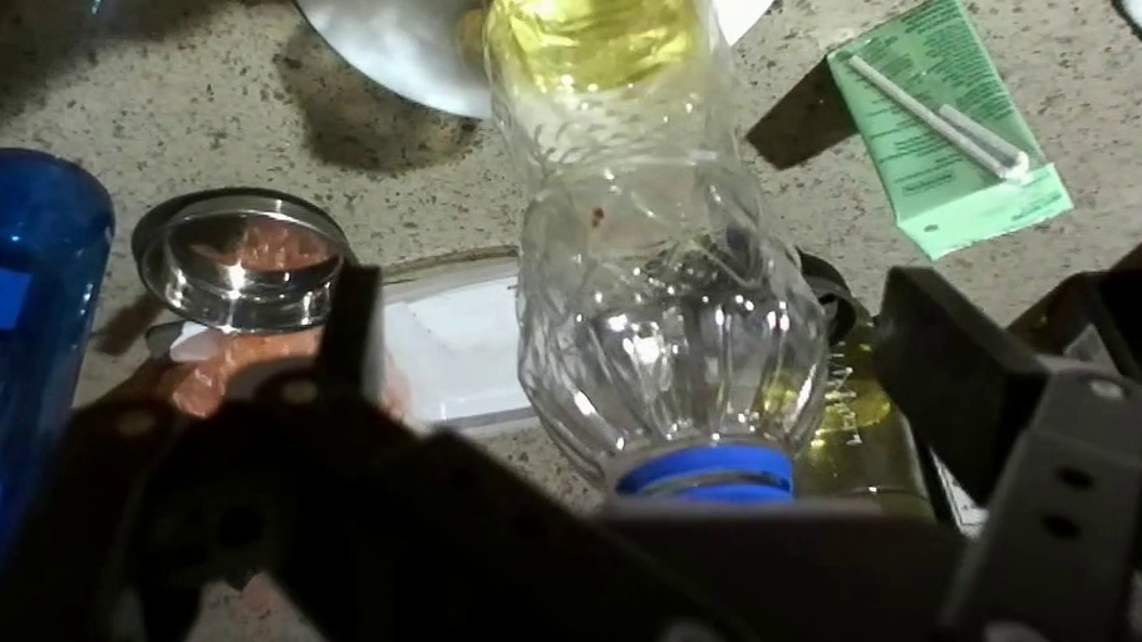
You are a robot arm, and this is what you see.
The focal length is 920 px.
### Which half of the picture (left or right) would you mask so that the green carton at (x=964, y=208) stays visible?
left

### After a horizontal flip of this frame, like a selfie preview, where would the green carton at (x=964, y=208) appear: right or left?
left

